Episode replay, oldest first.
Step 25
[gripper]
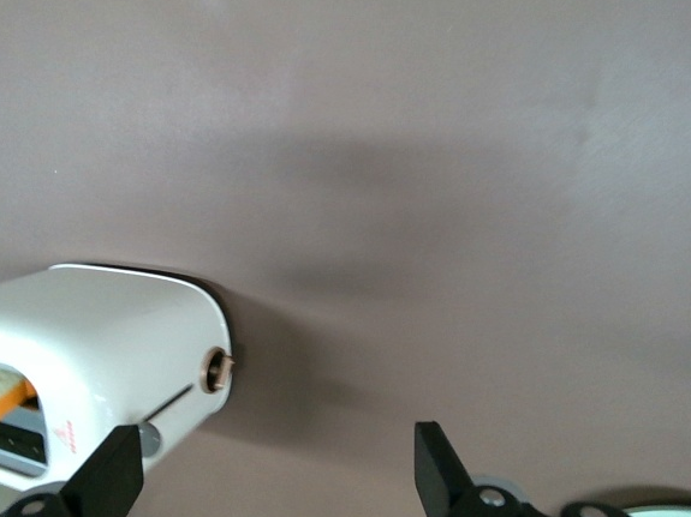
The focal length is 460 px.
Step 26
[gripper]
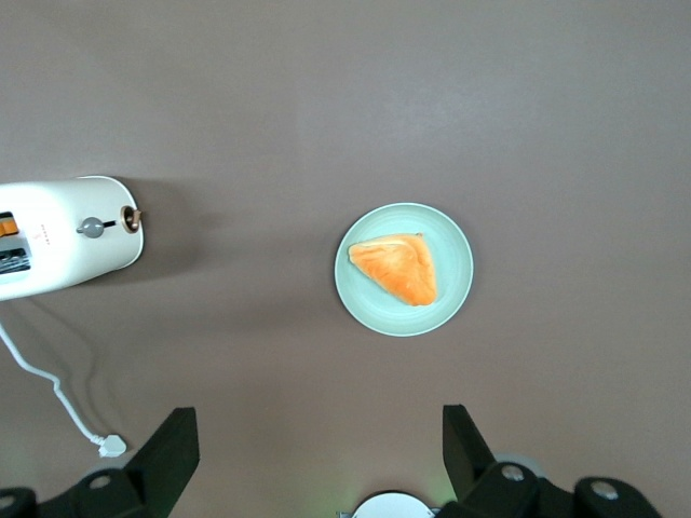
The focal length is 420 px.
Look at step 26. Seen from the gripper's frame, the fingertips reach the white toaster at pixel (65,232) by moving thirty-one centimetres to the left, four centimetres up and thirty-one centimetres forward.
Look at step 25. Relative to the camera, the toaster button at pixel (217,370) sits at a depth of thirty-nine centimetres.
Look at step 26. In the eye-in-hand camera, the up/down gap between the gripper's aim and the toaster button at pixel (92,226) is five centimetres up.
